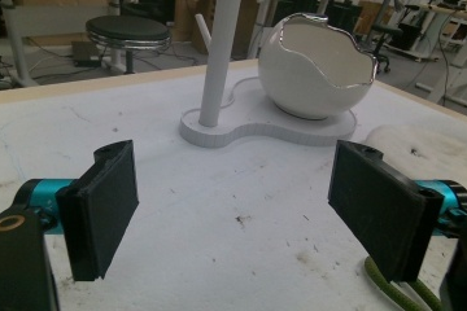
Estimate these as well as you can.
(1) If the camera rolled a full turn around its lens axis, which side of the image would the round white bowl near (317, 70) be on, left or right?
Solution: right
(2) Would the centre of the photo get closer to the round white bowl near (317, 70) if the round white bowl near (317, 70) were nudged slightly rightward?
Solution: no
